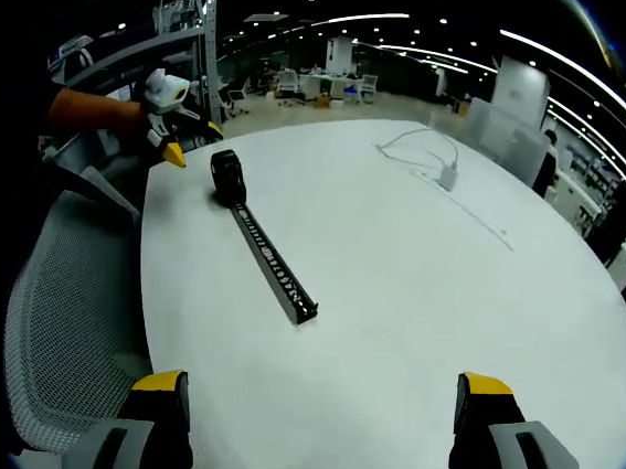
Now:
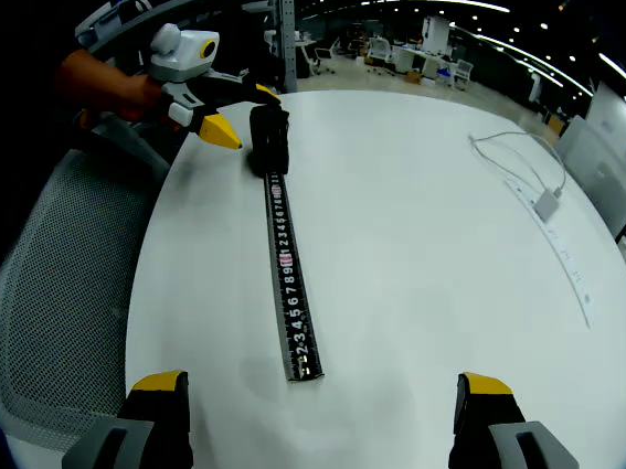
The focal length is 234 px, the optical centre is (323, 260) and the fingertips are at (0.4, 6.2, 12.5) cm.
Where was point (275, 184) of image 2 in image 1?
[241, 210]
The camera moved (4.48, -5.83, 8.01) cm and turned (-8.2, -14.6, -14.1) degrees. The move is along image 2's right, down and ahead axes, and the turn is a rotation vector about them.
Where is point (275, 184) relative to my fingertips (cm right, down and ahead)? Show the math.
Same point in image 1: (241, 210)
Lens distortion: small
Without the rotation = (241, 210) rotated by (8.2, 14.6, 14.1) degrees = (319, 166)
Shift in x = 319 - 275 = 44 px
Pixels from centre = 319 - 323 = -4 px
Depth = (focal length · move right - pixels from centre · move ahead) / shift = (234 · 4.48 - (-4) · 8.01) / 44 = (1048.32 - (-32.04)) / 44 = 1080.36 / 44 = 24.6 cm
Right of the camera ≈ -5.3 cm
Down from the camera ≈ -8.4 cm
Offset = (right, down, depth) - fingertips = (-5.3, -8.4, 24.6) - (0.4, 6.2, 12.5) = (-5.7, -14.6, 12.1) cm
Would closing now pinch that exact spot? no
